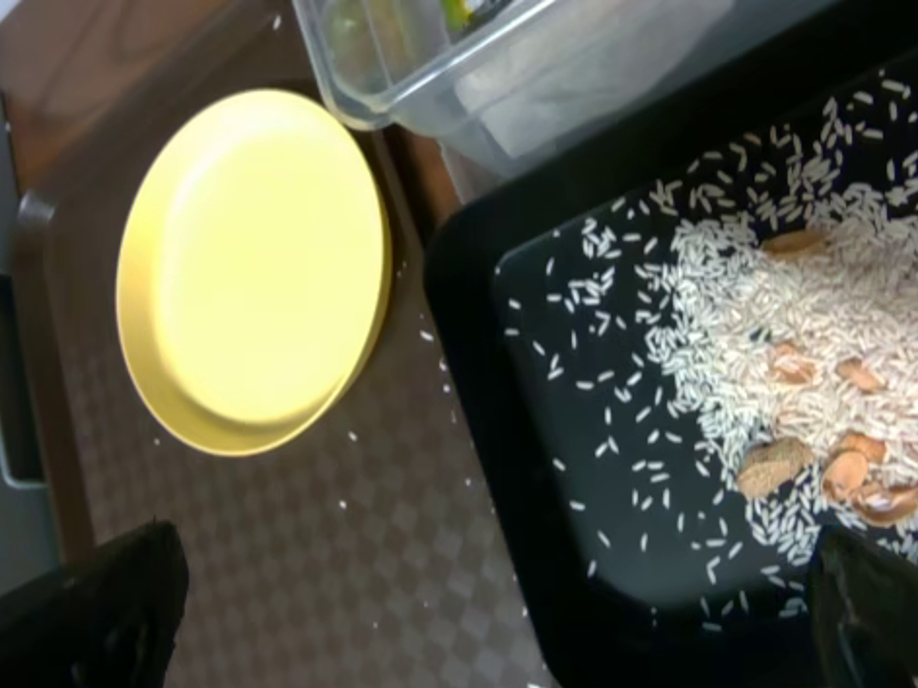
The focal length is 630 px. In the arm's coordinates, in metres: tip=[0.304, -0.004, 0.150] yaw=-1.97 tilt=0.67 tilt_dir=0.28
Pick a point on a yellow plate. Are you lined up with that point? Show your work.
Yellow plate: pixel (253, 261)
Where the gripper would land, going straight down: (678, 471)
Gap right in the picture ~ -0.216 m
Gap up in the picture ~ 0.097 m
Picture right, in the arm's axes = (cos(yaw), sin(yaw)) = (cos(-1.97), sin(-1.97)) = (-0.389, -0.921)
Picture up, in the arm's axes = (-sin(yaw), cos(yaw)) = (0.921, -0.389)
Move = gap right * picture right + gap up * picture up = -0.216 * (-0.389, -0.921) + 0.097 * (0.921, -0.389) = (0.173, 0.161) m
New position = tip + move = (0.304, -0.004) + (0.173, 0.161) = (0.477, 0.157) m
Distance to move = sqrt(0.173**2 + 0.161**2) = 0.236 m
Lined up (within 0.02 m)? 0.236 >= 0.02, so no
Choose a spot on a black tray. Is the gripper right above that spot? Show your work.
Black tray: pixel (631, 648)
Where the gripper would land, going straight down: (678, 471)
Gap right in the picture ~ -0.018 m
Gap up in the picture ~ -0.067 m
Picture right, in the arm's axes = (cos(yaw), sin(yaw)) = (cos(-1.97), sin(-1.97)) = (-0.389, -0.921)
Picture up, in the arm's axes = (-sin(yaw), cos(yaw)) = (0.921, -0.389)
Move = gap right * picture right + gap up * picture up = -0.018 * (-0.389, -0.921) + (-0.067) * (0.921, -0.389) = (-0.055, 0.043) m
New position = tip + move = (0.304, -0.004) + (-0.055, 0.043) = (0.249, 0.039) m
Distance to move = sqrt((-0.055)**2 + 0.043**2) = 0.070 m
Lined up (within 0.02 m)? 0.070 >= 0.02, so no
